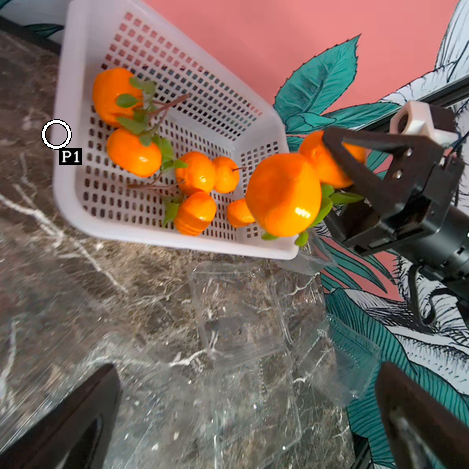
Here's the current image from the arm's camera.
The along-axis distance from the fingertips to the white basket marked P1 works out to 15cm.
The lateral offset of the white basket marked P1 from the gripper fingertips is 15cm left.
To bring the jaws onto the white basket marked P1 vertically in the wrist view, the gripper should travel 6cm up.
